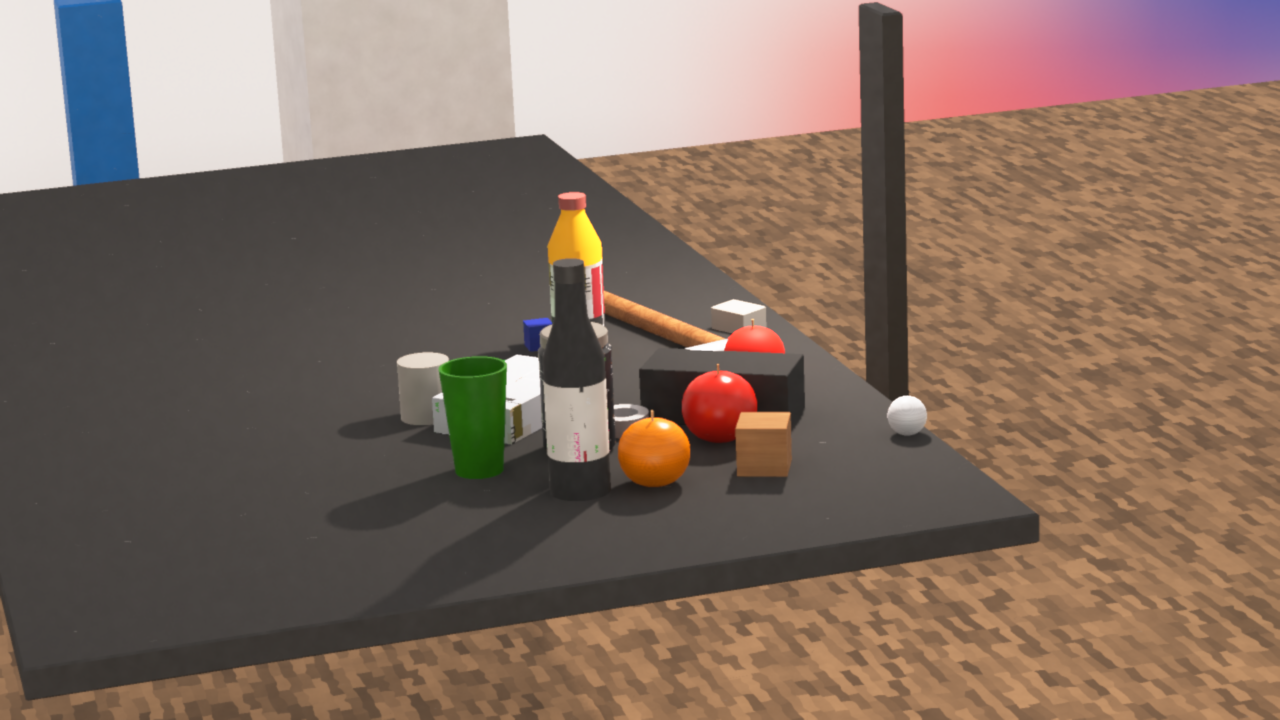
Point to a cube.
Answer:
[763,444]

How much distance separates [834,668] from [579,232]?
1.411 m

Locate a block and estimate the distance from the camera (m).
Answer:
(737, 316), 3.244 m

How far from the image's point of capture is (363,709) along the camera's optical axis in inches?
169.06

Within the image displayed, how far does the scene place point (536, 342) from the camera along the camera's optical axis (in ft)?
10.581

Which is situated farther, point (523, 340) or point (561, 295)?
point (523, 340)

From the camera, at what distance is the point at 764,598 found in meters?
4.645

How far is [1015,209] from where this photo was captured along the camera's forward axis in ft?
22.842

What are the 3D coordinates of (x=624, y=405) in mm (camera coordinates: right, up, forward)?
(-16, -47, 2965)

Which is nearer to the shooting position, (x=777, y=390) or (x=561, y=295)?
(x=561, y=295)

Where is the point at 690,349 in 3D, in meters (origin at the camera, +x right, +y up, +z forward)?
(0.053, 0.011, 3.006)

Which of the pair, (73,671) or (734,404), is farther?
(734,404)

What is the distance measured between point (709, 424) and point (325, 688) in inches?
65.73

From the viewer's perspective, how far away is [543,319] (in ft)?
10.647

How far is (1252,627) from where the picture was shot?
4445mm

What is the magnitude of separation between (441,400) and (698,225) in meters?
4.030

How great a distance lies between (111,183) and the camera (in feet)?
13.458

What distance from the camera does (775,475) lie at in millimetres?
2792

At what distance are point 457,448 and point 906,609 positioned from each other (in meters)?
1.884
